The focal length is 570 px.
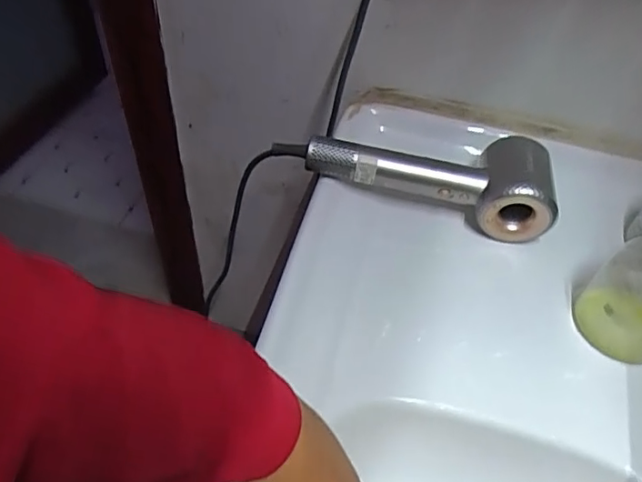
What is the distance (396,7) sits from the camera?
0.623 meters

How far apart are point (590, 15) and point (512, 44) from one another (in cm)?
9.4

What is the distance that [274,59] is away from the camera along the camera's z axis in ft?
3.115

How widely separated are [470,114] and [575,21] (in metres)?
0.140

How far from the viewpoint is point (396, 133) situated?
25.62 inches

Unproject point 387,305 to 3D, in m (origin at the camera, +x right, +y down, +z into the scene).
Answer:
(0.080, 0.077, 0.677)

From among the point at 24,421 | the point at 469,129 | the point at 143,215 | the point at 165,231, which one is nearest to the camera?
the point at 24,421

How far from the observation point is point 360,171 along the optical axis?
57.9cm

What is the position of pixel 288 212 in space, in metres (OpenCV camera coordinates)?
(-0.051, -0.045, 0.894)

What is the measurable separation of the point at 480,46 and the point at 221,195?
1.471 ft

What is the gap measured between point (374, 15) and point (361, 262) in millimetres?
277

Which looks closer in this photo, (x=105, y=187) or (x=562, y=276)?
(x=562, y=276)

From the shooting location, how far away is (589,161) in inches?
25.55

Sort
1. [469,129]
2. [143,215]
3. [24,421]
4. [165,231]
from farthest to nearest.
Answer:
[143,215] → [165,231] → [469,129] → [24,421]

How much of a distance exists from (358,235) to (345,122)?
0.129m

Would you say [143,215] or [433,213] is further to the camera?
[143,215]

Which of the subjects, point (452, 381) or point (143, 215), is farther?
point (143, 215)

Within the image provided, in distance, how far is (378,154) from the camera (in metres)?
0.582

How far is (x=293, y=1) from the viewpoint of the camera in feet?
2.547

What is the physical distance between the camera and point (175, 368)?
237 mm

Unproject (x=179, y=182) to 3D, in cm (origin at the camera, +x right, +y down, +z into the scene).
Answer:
(-23.5, -9.8, 94.0)

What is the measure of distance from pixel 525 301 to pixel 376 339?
0.591ft

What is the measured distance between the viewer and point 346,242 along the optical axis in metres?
0.649
